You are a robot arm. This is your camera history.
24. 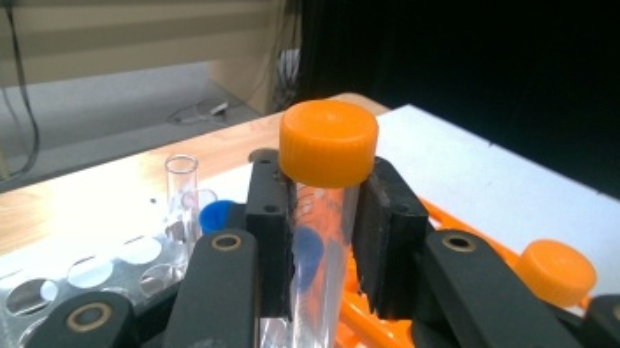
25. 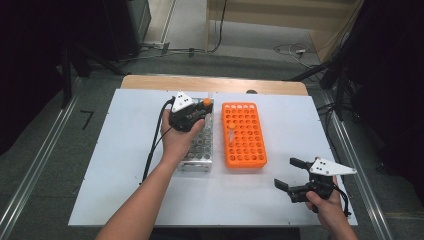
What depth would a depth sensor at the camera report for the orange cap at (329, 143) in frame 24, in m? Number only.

0.077

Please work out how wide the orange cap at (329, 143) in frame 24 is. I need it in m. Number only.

0.021

